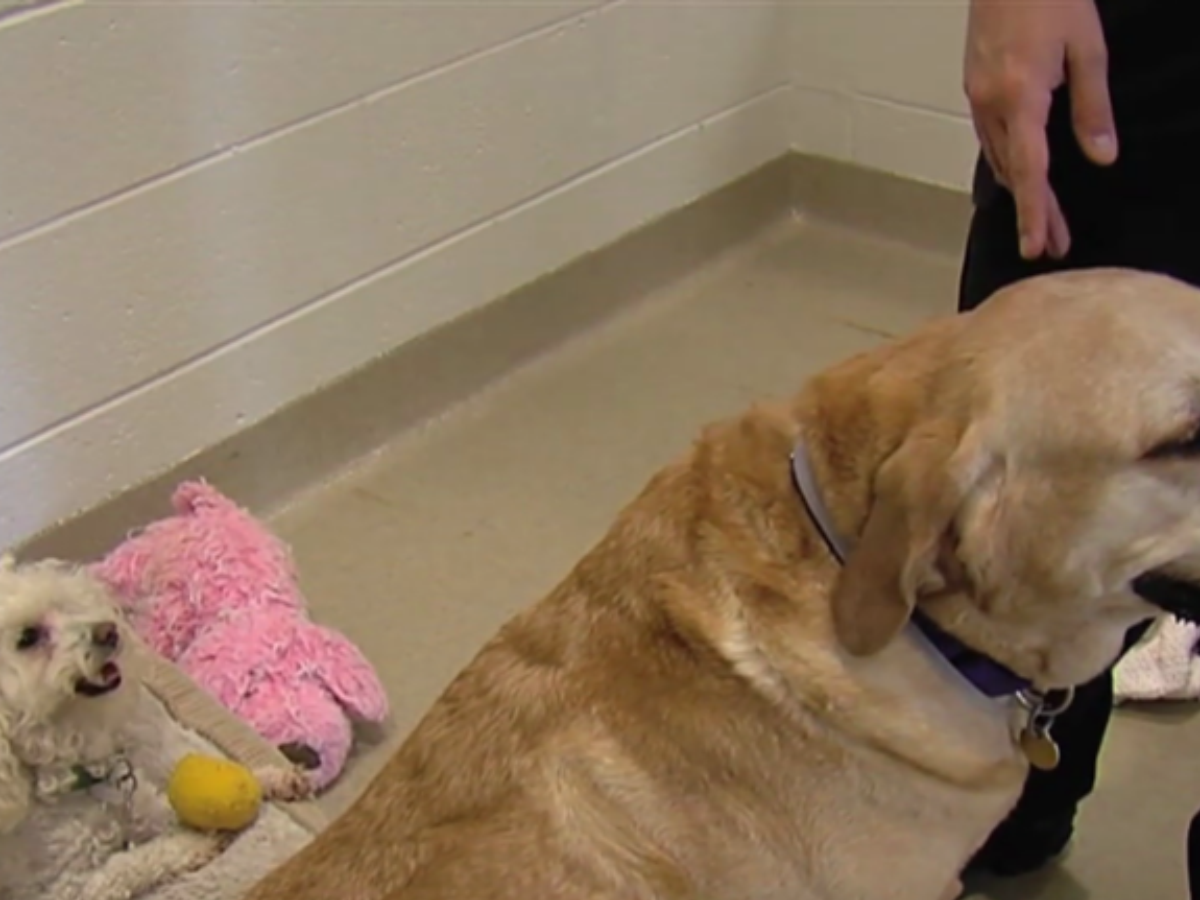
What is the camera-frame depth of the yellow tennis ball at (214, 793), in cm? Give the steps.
Opposite edges: (166, 793), (262, 793)
True size across the line of sight ~ 11.2 cm
Size in pixels = 262 - 166 = 96 px
Focal length ~ 1820 px
Depth = focal length * true size / size in pixels = 1820 * 11.2 / 96 = 212.3 cm
